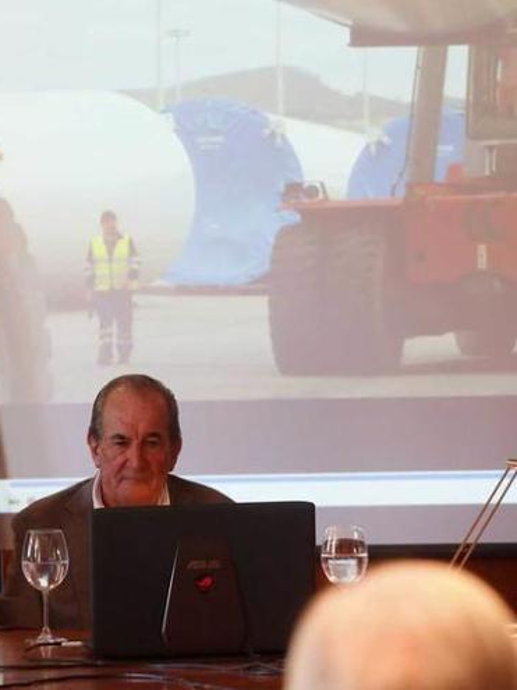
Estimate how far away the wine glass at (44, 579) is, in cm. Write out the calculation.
Edges: (44, 528), (44, 645)
Physical span ≈ 24.0 cm
Span in the image = 645 - 528 = 117 px
Focal length ≈ 3600 px
Distance = focal length · physical span / span in the image = 3600 · 24.0 / 117 = 738.5 cm
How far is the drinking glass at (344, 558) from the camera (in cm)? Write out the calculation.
Edges: (343, 525), (343, 583)
Physical span ≈ 12.2 cm
Span in the image = 583 - 525 = 58 px
Distance = focal length · physical span / span in the image = 3600 · 12.2 / 58 = 757.2 cm
